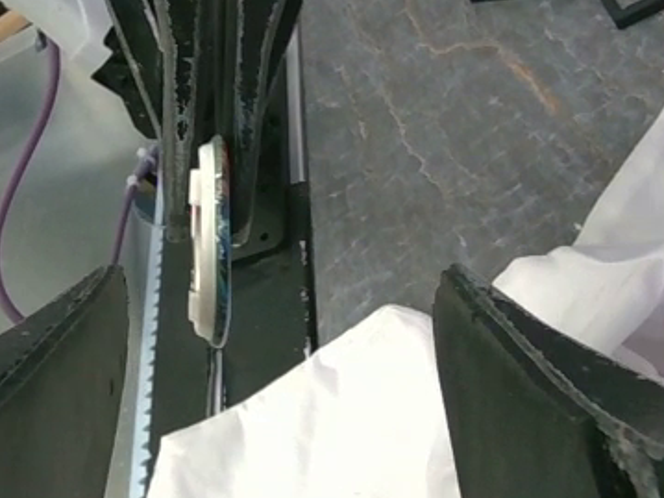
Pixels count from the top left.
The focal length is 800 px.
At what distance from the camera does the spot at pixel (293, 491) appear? 43.9 cm.
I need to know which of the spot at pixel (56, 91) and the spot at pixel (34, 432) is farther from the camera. The spot at pixel (56, 91).
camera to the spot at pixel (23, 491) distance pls 8.8 cm.
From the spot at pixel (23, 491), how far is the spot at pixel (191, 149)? 8.7 cm.
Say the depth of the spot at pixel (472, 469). 12.1 cm.
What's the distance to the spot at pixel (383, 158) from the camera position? 52.5 cm.
